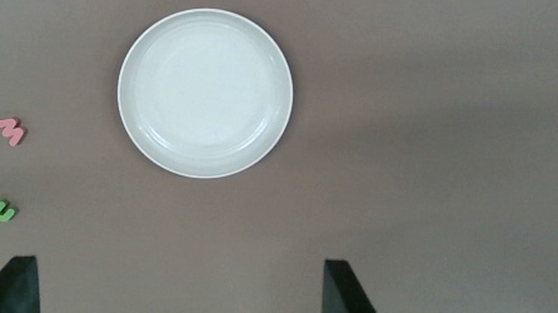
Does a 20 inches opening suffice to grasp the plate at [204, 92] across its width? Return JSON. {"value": true}
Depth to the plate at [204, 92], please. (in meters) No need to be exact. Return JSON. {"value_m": 0.57}
